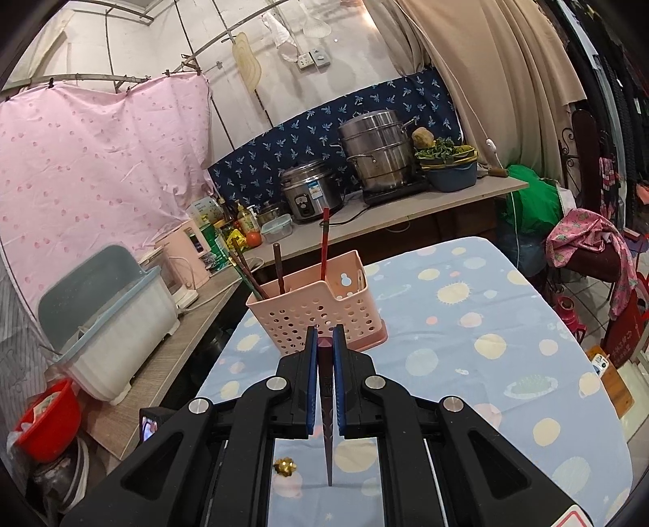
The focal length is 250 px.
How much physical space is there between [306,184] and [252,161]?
0.48 m

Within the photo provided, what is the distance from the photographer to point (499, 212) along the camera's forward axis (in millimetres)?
849

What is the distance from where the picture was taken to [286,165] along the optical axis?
4.243 ft

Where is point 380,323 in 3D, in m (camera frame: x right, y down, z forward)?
(0.087, 0.081, 0.390)

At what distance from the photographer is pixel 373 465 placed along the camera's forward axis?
0.720ft

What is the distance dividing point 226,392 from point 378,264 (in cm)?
46.1

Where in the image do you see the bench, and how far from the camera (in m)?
(433, 207), 0.751 m

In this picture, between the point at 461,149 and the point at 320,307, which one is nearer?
the point at 320,307

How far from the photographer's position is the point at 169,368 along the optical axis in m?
0.45

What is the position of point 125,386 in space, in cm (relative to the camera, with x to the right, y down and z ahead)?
(-47.5, 27.0, 40.5)

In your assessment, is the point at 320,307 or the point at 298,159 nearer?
the point at 320,307

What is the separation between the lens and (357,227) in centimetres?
83.8

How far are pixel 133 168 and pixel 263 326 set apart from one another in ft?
3.29

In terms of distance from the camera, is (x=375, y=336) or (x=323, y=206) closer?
(x=375, y=336)

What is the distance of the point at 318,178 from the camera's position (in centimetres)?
105.4

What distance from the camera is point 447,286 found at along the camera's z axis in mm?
438

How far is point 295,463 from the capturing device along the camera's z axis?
25.5cm

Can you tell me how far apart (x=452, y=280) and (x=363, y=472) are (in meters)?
0.37
